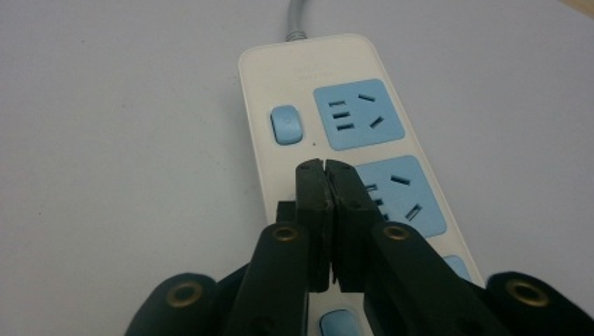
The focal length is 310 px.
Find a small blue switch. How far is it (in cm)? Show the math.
Position in the image: (285, 115)
Opposite edges: (273, 128), (299, 121)
Size in pixels = √((299 - 273)² + (128 - 121)²) = 27 px
Actual size ≈ 1.1 cm
Depth = focal length · actual size / size in pixels = 310 · 1.1 / 27 = 12.6 cm
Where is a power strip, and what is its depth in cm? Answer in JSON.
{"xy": [324, 107], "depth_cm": 13.7}
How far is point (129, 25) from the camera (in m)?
0.197
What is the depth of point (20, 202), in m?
0.143
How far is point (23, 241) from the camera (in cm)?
13.6
